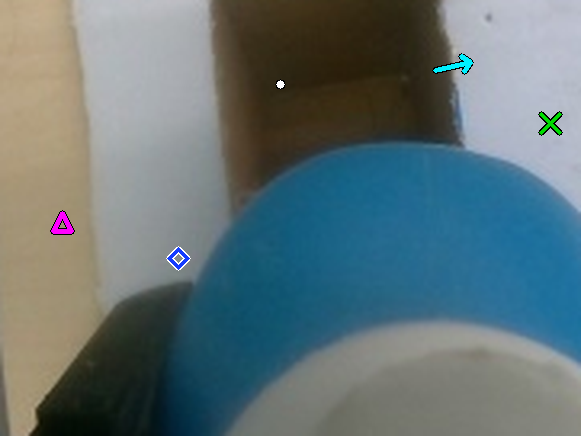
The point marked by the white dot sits 45 centimetres from the camera.
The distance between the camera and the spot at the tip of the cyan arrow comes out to 46 centimetres.
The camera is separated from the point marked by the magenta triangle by 50 centimetres.
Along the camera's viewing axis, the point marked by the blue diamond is 47 centimetres out.
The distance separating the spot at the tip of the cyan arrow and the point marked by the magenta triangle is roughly 30 centimetres.
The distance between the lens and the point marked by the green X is 45 centimetres.
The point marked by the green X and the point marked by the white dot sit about 17 centimetres from each other.
